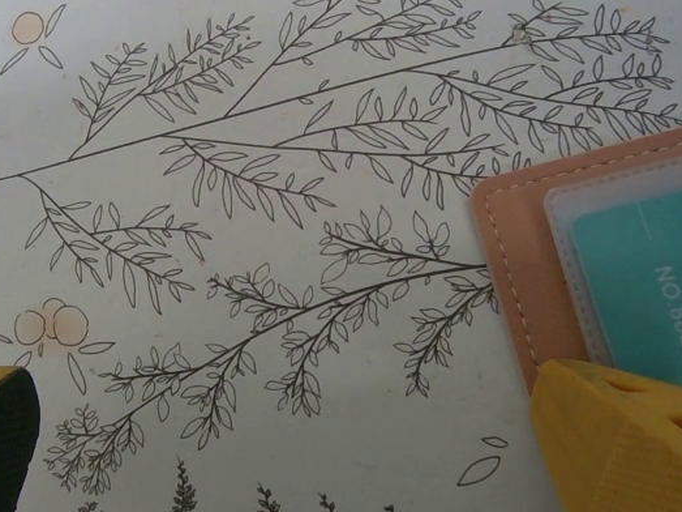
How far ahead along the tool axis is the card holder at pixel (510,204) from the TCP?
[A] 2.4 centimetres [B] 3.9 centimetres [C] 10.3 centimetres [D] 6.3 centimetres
[A]

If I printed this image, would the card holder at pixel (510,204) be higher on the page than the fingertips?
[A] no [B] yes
[B]

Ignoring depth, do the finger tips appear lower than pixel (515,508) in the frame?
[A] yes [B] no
[B]

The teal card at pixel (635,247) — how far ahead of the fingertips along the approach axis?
1.2 centimetres

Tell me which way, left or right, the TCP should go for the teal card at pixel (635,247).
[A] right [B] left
[A]

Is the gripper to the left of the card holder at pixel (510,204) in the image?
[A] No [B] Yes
[B]

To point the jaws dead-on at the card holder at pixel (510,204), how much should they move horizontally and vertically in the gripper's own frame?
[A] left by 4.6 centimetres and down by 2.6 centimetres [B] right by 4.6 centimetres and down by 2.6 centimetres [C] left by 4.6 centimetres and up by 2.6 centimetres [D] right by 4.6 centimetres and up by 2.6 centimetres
[D]

